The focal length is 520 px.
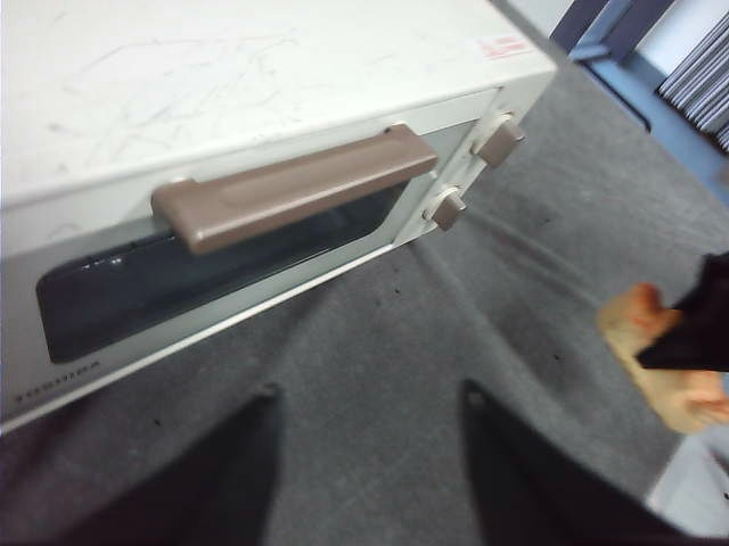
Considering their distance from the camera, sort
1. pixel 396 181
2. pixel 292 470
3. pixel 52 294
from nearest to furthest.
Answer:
pixel 52 294 → pixel 396 181 → pixel 292 470

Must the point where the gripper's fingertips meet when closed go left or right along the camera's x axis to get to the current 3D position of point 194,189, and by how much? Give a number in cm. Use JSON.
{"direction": "left", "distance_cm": 6.6}

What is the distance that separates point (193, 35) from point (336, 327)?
0.807ft

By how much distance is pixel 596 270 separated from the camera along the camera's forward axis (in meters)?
0.58

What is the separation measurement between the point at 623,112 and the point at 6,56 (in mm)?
893

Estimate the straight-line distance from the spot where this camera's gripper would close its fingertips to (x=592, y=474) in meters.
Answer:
0.06

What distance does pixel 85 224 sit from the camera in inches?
7.03

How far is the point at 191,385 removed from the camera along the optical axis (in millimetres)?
344

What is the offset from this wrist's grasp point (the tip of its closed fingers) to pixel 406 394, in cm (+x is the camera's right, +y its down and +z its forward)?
(2.4, 6.4, 27.7)

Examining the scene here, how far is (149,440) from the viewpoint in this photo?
316 millimetres

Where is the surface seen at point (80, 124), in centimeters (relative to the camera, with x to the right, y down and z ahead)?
(-9.5, -4.9, 17.0)

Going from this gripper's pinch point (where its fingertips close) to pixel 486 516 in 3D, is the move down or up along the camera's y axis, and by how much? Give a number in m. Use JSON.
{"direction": "down", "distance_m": 0.018}

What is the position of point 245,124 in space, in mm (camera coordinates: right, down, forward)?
(-49, -57, 199)

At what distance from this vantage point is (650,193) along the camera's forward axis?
735 millimetres

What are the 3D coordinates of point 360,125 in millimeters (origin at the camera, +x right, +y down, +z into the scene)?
(-6, -68, 239)

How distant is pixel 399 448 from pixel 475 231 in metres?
0.26

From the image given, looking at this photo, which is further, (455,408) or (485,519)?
(455,408)

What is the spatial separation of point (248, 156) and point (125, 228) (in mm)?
53

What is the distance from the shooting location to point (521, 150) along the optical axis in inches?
26.38

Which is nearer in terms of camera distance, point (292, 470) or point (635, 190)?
point (292, 470)

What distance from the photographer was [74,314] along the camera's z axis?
225 mm

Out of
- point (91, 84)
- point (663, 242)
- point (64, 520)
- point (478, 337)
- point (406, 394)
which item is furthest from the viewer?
point (663, 242)

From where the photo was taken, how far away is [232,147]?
194 millimetres

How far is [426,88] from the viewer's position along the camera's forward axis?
0.26 m

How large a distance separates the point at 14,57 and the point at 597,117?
0.81 m

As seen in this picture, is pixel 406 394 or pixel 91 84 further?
pixel 406 394

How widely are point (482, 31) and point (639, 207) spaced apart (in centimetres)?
47.8
